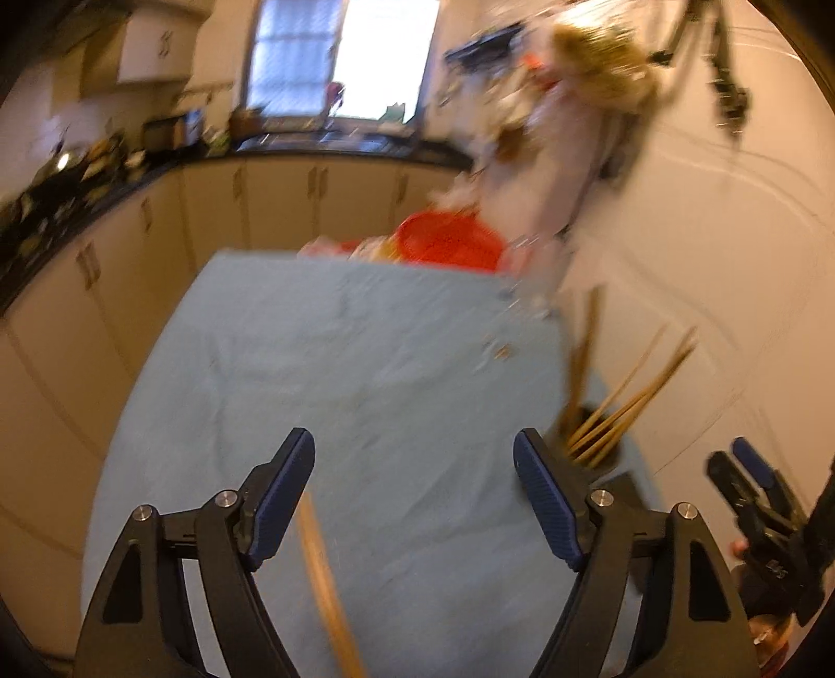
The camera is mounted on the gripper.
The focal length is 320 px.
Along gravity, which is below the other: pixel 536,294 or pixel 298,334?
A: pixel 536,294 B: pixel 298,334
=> B: pixel 298,334
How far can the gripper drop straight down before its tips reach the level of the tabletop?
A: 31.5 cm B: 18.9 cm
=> B: 18.9 cm
